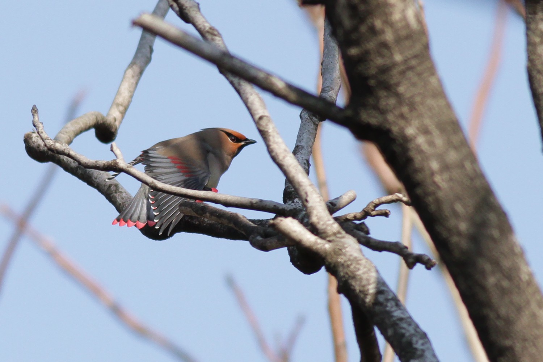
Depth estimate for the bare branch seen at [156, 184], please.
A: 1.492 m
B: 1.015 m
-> B
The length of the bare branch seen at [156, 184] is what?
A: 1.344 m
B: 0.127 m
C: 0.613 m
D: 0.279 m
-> D
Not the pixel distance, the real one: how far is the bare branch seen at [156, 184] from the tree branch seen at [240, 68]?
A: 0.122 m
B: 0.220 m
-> B
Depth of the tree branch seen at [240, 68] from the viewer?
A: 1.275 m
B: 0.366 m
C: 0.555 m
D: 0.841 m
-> D
